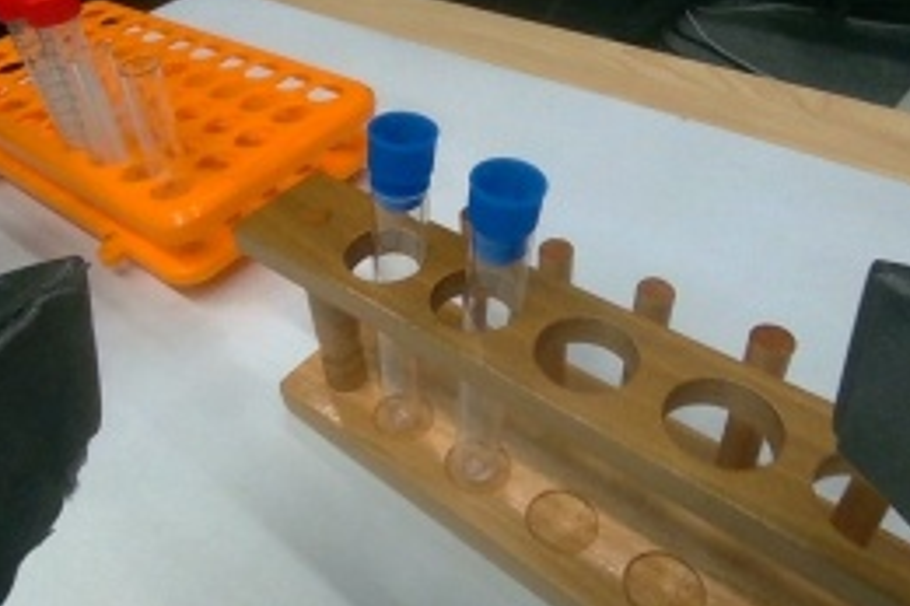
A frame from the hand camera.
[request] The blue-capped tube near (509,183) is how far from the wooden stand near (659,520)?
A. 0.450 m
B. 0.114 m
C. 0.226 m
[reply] B
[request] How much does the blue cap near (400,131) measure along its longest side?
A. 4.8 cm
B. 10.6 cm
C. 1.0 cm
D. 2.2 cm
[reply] D
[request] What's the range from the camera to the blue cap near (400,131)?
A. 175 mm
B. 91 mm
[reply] A
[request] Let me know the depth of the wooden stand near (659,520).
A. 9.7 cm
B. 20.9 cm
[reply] B
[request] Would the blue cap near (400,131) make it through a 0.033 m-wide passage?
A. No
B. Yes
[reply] B
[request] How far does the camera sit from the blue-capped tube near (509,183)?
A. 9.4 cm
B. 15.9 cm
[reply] B
